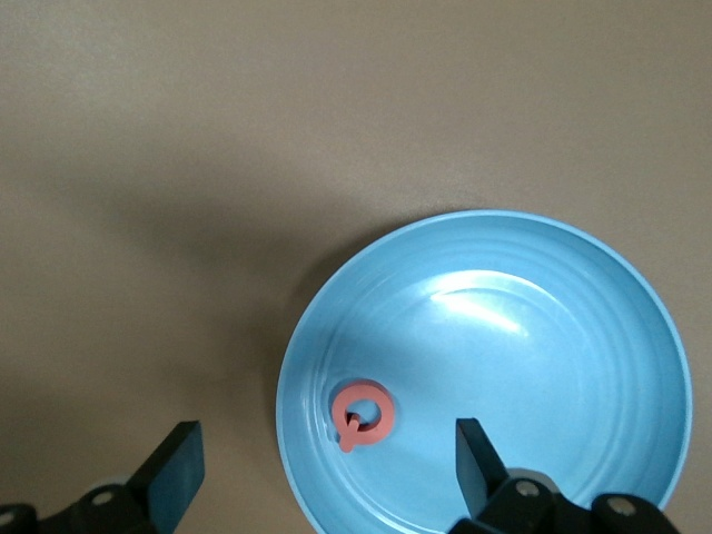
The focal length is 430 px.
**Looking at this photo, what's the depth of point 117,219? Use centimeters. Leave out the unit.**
21.9

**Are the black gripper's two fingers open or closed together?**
Open

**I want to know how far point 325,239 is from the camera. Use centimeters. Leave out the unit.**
22.0

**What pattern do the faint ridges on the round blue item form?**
Concentric rings

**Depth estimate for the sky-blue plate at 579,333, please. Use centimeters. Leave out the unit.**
22.1

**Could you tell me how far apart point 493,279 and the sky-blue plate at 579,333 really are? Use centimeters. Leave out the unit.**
5.3

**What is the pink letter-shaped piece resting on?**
A blue plate

